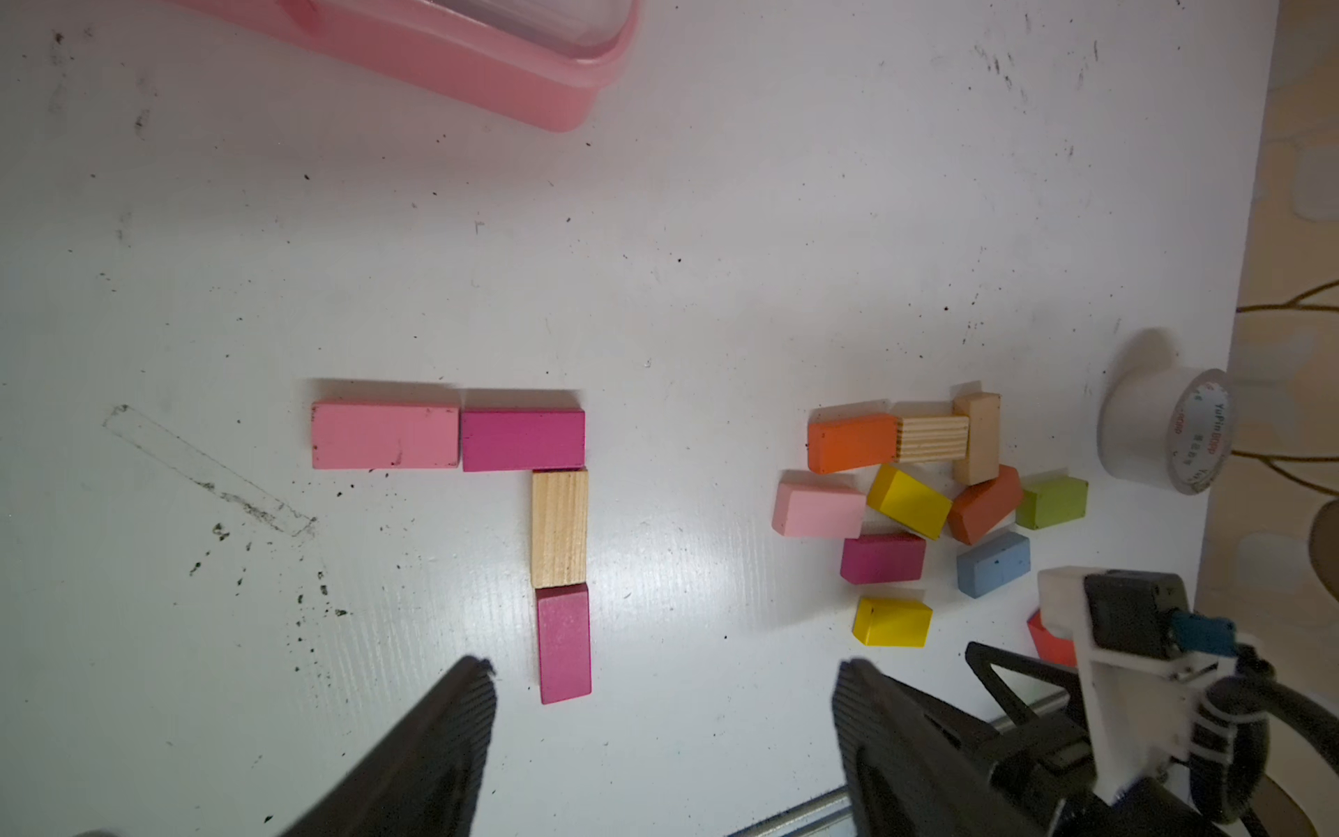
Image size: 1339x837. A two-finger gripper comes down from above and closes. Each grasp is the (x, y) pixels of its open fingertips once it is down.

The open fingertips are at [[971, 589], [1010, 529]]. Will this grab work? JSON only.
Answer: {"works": false, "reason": "finger_hits_object"}

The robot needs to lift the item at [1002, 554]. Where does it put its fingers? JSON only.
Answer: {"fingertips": [[974, 604], [1009, 515]]}

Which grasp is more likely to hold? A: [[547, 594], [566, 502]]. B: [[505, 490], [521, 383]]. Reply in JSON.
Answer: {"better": "B", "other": "too_narrow"}

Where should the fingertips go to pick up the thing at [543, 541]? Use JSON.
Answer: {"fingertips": [[509, 554], [601, 543]]}

